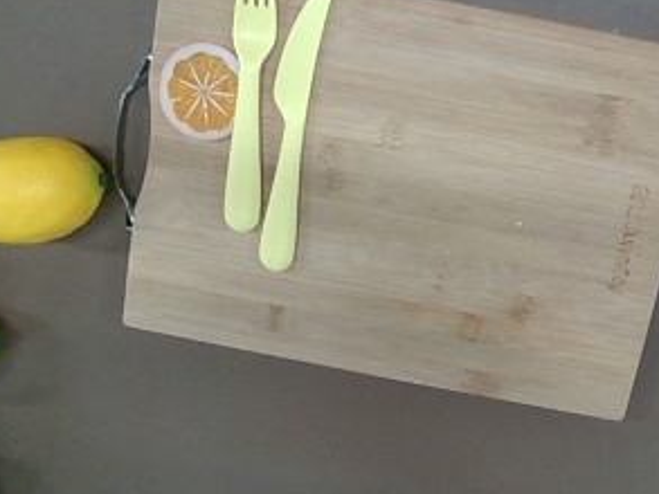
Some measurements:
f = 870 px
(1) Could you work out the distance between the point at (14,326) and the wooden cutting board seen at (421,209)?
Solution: about 28.1 centimetres
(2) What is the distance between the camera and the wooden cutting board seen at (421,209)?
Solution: about 53.0 centimetres
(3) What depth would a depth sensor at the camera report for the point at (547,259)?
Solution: about 52.7 centimetres
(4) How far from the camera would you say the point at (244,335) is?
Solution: about 57.1 centimetres
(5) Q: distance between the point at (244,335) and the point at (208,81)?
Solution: about 16.3 centimetres
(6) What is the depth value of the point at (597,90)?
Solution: about 49.5 centimetres
